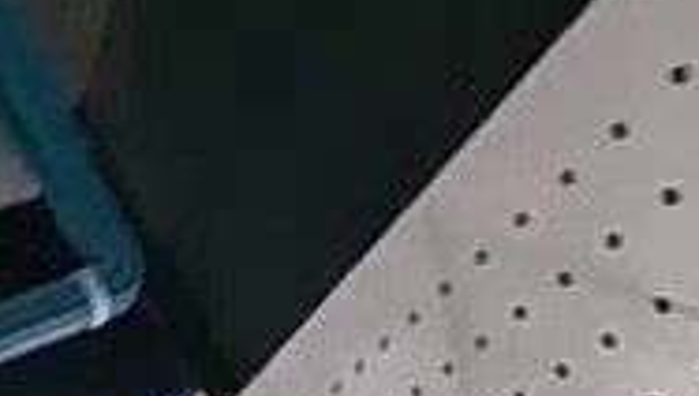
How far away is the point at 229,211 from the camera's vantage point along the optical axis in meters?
0.51

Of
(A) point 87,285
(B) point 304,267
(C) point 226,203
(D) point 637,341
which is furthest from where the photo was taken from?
(C) point 226,203

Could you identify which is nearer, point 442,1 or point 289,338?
point 442,1

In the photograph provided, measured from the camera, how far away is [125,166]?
60.0 centimetres

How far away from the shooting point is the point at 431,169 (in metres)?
0.38

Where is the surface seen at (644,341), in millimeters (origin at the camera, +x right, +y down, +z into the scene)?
(108, 53, 292)

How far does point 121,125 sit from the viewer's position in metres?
0.58

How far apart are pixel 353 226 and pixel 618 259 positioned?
16.7cm

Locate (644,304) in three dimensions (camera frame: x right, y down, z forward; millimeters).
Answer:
(107, 39, 288)

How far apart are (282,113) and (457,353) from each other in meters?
0.17

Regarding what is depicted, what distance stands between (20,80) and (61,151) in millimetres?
33

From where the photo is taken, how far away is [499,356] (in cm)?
34.7

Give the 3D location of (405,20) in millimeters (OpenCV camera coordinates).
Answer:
(25, -78, 363)

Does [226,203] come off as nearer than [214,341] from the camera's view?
Yes

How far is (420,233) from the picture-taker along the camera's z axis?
36.5cm

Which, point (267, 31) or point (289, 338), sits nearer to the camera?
point (267, 31)

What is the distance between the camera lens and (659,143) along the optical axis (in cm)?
27.1

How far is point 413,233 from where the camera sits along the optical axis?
0.37 m

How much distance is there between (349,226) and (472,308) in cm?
10.1

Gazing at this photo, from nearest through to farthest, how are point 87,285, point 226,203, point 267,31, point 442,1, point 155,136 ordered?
1. point 87,285
2. point 442,1
3. point 267,31
4. point 226,203
5. point 155,136

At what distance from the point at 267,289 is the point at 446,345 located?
0.17m

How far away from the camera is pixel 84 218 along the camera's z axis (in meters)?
0.25
